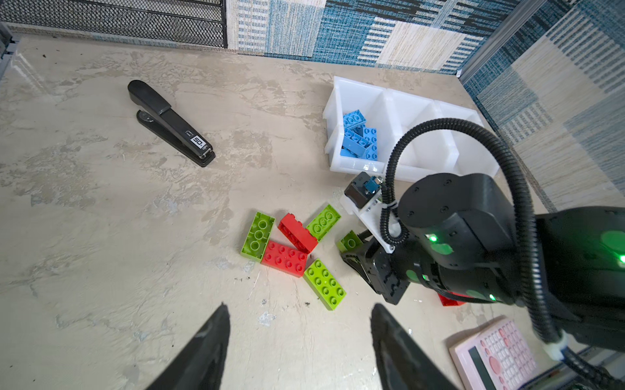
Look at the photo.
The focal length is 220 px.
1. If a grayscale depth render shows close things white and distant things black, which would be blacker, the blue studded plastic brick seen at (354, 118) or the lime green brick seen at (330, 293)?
the blue studded plastic brick
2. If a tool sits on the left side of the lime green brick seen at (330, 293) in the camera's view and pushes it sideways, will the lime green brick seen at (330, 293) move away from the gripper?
yes
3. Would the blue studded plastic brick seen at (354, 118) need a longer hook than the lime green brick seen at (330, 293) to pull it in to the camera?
yes
